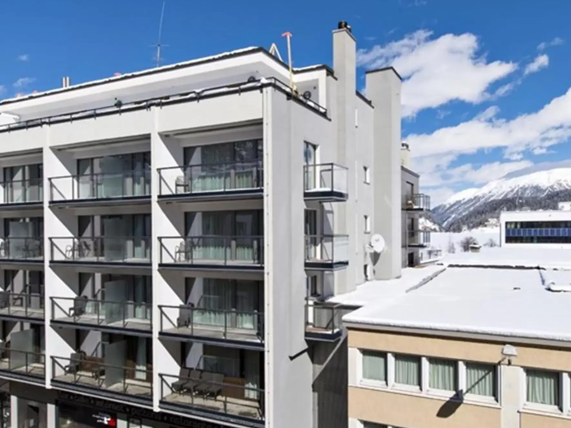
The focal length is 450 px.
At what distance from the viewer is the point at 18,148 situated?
21.4 metres

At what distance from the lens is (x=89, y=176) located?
19.3 meters

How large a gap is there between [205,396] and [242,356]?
195cm

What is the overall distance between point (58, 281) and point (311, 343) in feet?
37.9

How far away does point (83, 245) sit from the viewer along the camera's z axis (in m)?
20.7

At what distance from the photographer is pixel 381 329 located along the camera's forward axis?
14.1 meters

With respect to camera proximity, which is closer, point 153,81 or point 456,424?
point 456,424

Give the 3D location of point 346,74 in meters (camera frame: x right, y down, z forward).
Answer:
(2.80, -6.41, 20.40)

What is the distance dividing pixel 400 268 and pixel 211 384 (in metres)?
13.4

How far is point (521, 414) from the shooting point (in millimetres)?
12251

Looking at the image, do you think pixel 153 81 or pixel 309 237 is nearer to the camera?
pixel 309 237

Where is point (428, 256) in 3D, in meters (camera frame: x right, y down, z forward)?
(13.77, 4.07, 43.40)

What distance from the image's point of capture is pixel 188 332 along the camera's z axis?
1712 centimetres

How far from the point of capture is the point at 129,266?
59.8 ft

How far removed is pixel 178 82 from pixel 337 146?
7637 millimetres

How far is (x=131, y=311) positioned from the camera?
65.8 ft

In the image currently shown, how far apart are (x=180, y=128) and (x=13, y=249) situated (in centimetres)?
1181

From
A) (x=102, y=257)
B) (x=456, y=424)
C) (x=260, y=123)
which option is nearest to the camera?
(x=456, y=424)

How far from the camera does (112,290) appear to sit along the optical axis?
1993cm

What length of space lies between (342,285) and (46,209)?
13.3 m

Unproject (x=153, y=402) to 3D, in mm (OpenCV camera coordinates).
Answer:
(-4958, 7054, 17575)

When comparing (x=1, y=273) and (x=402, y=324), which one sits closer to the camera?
(x=402, y=324)

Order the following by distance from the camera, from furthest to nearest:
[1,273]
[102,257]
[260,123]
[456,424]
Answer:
[1,273] > [102,257] > [260,123] > [456,424]
